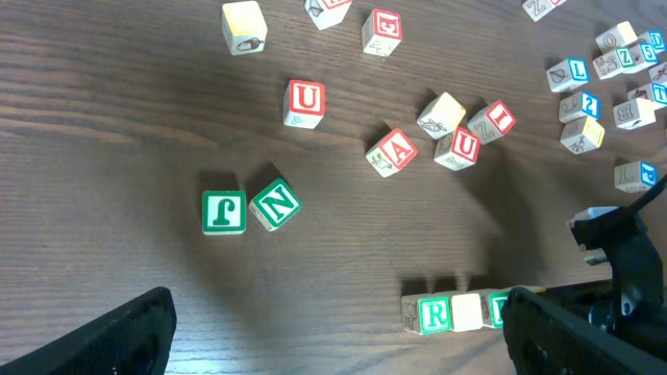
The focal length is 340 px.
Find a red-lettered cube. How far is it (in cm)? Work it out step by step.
Position in the image: (304, 105)
Edges: (304, 81), (304, 127)
Size in pixels = 127 - 81 = 46 px
True size ~ 3.9 cm
Depth = focal length * true size / size in pixels = 340 * 3.9 / 46 = 28.8 cm
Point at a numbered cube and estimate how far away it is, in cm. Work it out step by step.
Position in the image: (383, 29)
Edges: (362, 32), (401, 32)
Size in pixels = 401 - 362 = 39 px
True size ~ 4.0 cm
Depth = focal length * true size / size in pixels = 340 * 4.0 / 39 = 34.9 cm
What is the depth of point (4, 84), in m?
0.243
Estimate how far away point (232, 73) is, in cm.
30.0
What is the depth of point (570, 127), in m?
0.414
